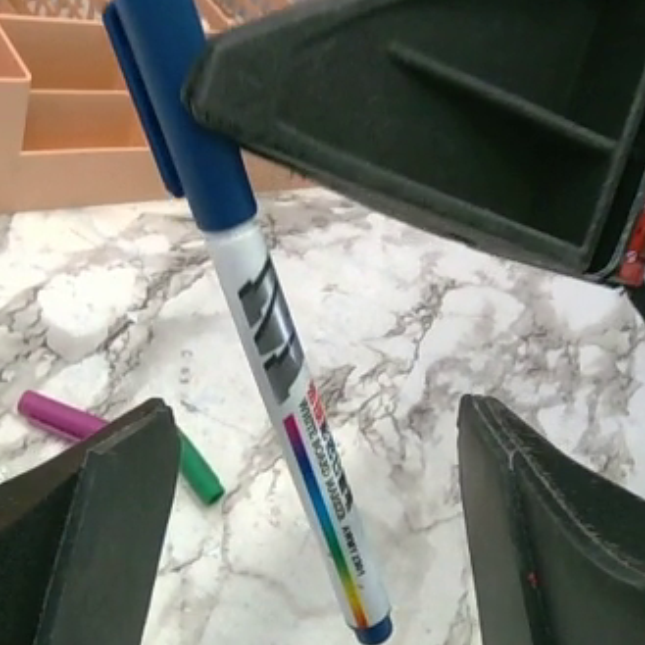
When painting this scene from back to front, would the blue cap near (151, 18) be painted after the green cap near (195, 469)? Yes
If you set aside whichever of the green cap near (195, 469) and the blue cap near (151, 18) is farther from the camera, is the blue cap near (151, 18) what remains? Yes
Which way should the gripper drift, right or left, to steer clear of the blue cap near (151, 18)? Right
